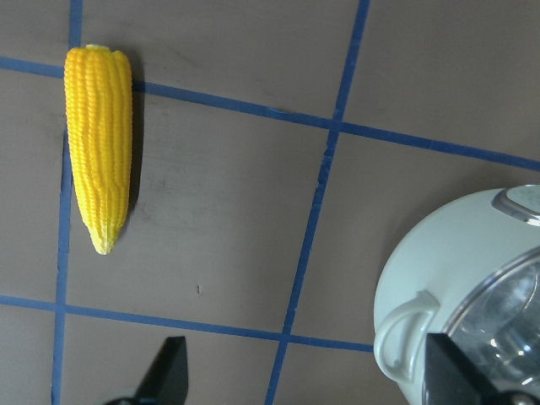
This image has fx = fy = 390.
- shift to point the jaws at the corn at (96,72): Left: 15.0 cm and up: 14.5 cm
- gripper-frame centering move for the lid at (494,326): Right: 21.6 cm and down: 9.5 cm
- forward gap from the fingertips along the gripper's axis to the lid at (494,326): 23.2 cm
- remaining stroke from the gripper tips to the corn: 16.0 cm
